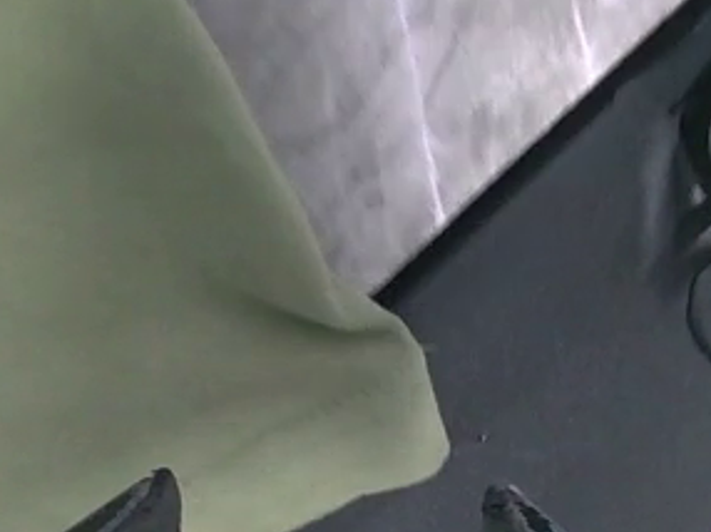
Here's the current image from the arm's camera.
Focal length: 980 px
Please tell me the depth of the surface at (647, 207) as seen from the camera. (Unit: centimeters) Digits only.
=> 20.6
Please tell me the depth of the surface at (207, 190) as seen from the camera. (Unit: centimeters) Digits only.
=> 16.1
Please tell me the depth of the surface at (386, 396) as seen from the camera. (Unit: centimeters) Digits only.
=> 18.2
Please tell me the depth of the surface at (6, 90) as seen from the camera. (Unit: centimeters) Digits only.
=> 14.6
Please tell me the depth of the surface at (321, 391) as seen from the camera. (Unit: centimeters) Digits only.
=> 17.8
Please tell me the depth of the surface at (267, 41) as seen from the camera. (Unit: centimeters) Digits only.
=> 16.1
